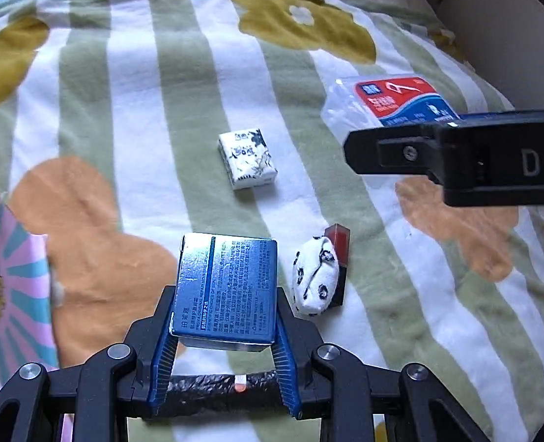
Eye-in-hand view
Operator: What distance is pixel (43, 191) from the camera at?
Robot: 25.3cm
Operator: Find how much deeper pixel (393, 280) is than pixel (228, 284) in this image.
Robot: 21.5cm
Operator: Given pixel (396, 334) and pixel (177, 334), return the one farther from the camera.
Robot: Pixel (396, 334)
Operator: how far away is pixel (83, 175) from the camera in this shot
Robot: 27.4cm
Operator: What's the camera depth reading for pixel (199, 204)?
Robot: 29.8cm
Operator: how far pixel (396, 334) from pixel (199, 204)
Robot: 24.7cm
